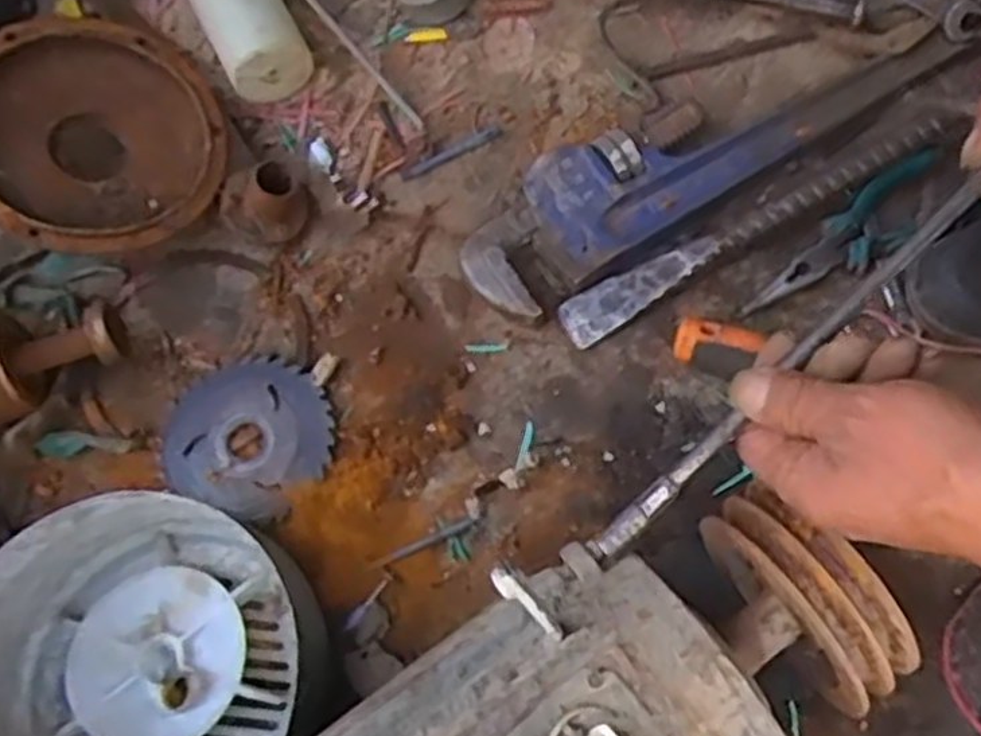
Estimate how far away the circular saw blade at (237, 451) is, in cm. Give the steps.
Opposite edges: (161, 441), (335, 440)
Physical size parallel to the image plane ~ 10.1 cm
Size in the image = sqrt((335 - 161)**2 + (441 - 440)**2) = 174 px
Focal length ~ 930 px
Distance = focal length * physical size / size in the image = 930 * 10.1 / 174 = 54.0 cm
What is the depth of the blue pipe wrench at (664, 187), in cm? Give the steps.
Opposite edges: (494, 307), (928, 31)
Physical size parallel to the image plane ~ 32.6 cm
Size in the image = sqrt((928 - 494)**2 + (307 - 31)**2) = 514 px
Distance = focal length * physical size / size in the image = 930 * 32.6 / 514 = 59.0 cm
